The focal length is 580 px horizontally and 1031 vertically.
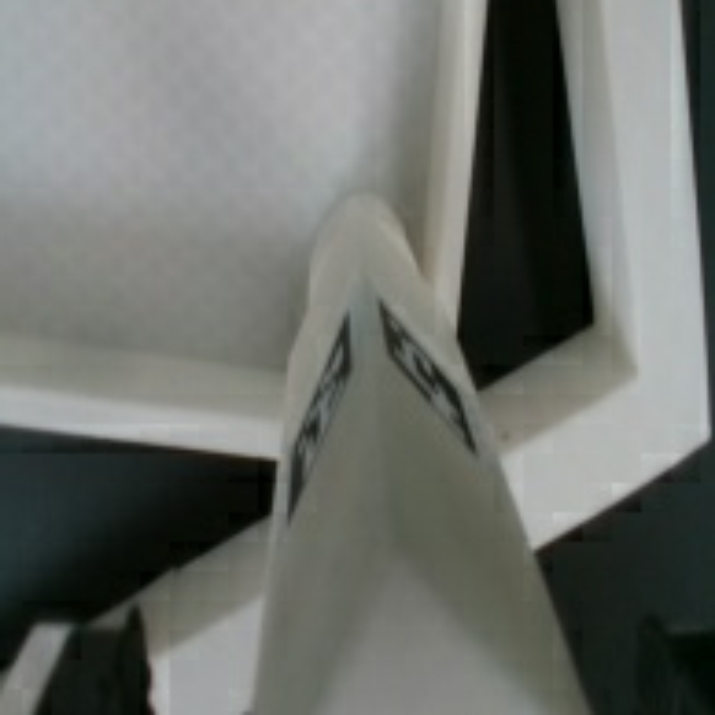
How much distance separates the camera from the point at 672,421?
176mm

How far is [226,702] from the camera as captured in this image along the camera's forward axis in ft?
0.597

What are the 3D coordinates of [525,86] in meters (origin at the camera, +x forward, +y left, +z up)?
(0.186, -0.053, 0.049)

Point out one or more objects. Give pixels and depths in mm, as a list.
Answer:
- slab (156, 138): 177 mm

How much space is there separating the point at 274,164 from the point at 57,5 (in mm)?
67

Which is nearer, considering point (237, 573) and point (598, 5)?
point (598, 5)

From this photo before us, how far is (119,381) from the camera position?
18.1 cm

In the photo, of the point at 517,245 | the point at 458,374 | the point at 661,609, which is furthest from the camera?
the point at 661,609

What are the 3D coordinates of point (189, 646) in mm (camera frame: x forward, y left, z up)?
(178, 51, -50)

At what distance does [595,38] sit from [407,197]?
58mm

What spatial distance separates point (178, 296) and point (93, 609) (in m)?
0.075

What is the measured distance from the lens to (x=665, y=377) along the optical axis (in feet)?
0.568

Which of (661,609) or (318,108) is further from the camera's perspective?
(661,609)

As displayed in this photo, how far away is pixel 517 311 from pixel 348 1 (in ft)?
0.265

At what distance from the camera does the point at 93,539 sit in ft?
0.668

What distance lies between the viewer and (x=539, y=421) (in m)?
0.178

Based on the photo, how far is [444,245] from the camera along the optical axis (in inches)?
6.48

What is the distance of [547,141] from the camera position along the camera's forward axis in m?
0.190
